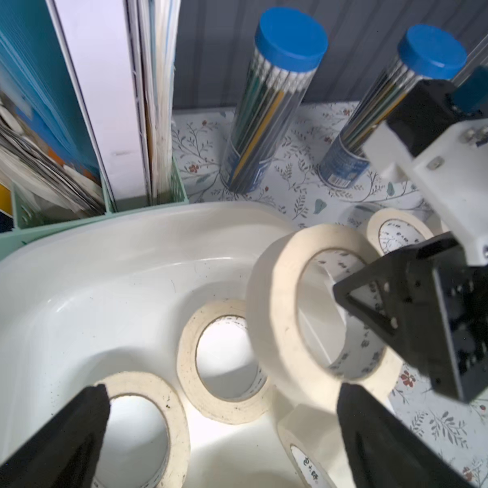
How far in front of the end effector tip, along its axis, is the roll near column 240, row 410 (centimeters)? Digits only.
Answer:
10.7
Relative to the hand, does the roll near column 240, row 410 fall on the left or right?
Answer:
right
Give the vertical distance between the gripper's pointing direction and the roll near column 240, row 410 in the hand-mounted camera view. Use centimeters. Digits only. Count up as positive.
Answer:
-16.8
